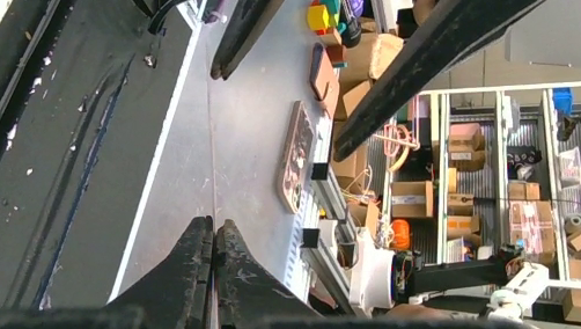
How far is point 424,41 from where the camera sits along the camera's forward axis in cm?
12.4

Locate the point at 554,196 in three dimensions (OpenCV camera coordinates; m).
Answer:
(1.775, 0.217, 3.656)

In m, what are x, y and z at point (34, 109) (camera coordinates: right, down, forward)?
(-0.143, -0.031, 0.260)

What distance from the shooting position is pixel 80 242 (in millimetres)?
291

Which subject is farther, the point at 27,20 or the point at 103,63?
the point at 103,63

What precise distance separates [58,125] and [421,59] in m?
0.227

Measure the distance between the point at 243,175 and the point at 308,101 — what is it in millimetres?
260

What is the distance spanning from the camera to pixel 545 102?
13.423 ft

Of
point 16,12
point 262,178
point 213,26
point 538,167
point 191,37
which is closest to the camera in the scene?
point 16,12

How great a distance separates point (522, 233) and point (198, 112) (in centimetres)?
362.0

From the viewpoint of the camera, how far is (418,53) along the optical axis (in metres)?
0.125

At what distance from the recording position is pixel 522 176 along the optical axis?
3.960m

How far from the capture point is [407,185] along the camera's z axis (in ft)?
13.368

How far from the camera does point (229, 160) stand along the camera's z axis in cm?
49.8

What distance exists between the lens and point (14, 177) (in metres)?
0.247

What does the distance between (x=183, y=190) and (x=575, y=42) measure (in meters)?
0.830

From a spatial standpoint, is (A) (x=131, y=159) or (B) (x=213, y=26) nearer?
(A) (x=131, y=159)

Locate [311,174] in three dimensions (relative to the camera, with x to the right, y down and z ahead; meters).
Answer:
(0.029, 0.015, 0.765)

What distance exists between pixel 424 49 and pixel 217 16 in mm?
379

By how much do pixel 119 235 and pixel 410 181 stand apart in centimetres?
399.5

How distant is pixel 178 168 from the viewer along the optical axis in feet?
1.320

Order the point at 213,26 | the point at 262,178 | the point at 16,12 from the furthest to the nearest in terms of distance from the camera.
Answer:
the point at 262,178 → the point at 213,26 → the point at 16,12

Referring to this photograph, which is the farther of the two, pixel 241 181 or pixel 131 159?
pixel 241 181
